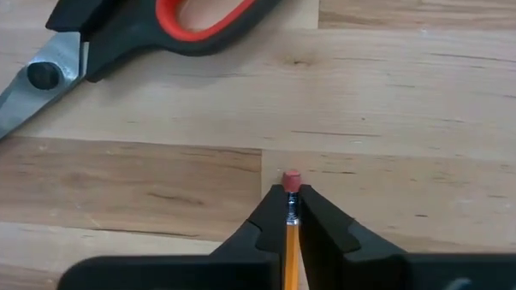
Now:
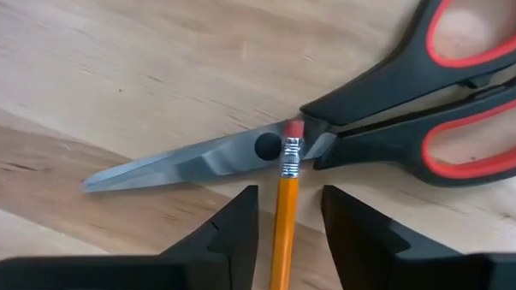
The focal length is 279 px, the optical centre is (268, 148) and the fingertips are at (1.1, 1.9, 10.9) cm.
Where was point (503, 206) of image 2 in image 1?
[288, 53]
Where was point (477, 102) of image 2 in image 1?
out of view
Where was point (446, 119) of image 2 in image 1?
out of view
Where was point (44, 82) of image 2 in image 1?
out of view
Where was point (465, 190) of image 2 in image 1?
[243, 49]
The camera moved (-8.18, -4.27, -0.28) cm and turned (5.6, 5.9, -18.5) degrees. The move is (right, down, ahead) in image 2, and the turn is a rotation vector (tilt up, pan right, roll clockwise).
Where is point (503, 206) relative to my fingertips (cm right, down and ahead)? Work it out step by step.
Same point in image 1: (288, 53)
Lens distortion: small
Corrected for the turn = (288, 53) rotated by (-5.6, -5.9, 18.5) degrees = (283, 89)
Disparity in x = 283 - 503 = -220 px
Pixels from centre = 283 - 268 = 15 px
Depth = (focal length × move right - pixels from centre × move ahead) / disparity = (279 × (-8.18) - 15 × (-0.28)) / (-220) = (-2282.22 - (-4.2)) / (-220) = -2278.02 / (-220) = 10.4 cm
Right of the camera = (x - centre x) × depth / focal length = (503 - 268) × 10.4 / 279 = 8.8 cm
Down from the camera = (y - centre y) × depth / focal length = (206 - 148) × 10.4 / 279 = 2.2 cm
Offset = (right, down, depth) - fingertips = (8.8, 2.2, 10.4) - (1.1, 1.9, 10.9) = (7.7, 0.3, -0.5) cm
Between the fingers? no
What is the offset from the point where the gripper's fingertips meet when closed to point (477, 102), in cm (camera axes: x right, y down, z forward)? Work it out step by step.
Same point in image 1: out of view, so can't triangulate
Estimated depth ≈ 9.0 cm
Right of the camera = (x - centre x) × depth / focal length = (477 - 268) × 9.0 / 279 = 6.7 cm
Down from the camera = (y - centre y) × depth / focal length = (102 - 148) × 9.0 / 279 = -1.5 cm
Offset = (right, down, depth) - fingertips = (6.7, -1.5, 9.0) - (1.1, 1.9, 10.9) = (5.6, -3.4, -1.9) cm
Between the fingers? no
